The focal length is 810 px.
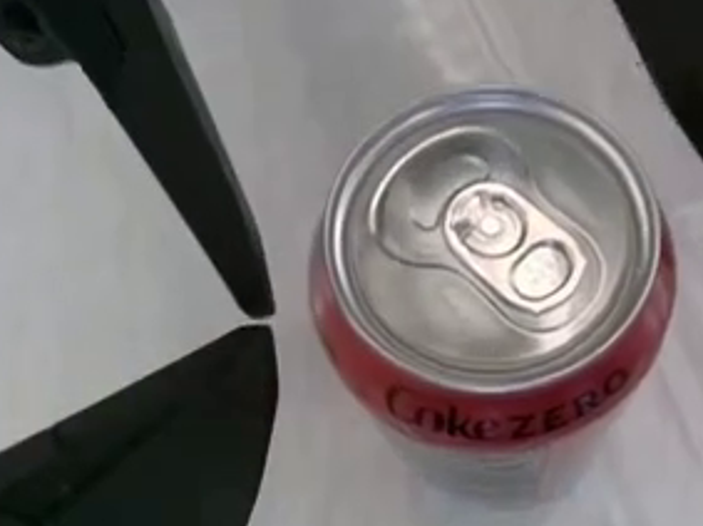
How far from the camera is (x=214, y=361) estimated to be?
93mm

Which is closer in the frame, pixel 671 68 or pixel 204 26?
pixel 671 68

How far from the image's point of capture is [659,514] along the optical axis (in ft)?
0.717

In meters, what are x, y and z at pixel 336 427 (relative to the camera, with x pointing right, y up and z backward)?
(-0.003, -0.049, -0.246)

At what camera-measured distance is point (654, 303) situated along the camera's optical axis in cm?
12.0

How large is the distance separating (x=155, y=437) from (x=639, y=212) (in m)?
0.082

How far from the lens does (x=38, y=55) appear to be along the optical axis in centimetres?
15.3

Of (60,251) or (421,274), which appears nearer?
(421,274)

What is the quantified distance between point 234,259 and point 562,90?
0.186 metres

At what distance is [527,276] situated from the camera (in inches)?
4.79

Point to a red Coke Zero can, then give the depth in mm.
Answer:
[493, 291], 122 mm

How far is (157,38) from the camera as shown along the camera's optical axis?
0.393 feet

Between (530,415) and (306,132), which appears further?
(306,132)

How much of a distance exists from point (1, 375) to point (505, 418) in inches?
7.94

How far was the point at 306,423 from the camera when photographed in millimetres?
248

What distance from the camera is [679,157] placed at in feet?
0.848

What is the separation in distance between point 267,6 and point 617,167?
0.721 feet

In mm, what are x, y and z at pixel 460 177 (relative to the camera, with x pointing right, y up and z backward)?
(18, 14, -128)
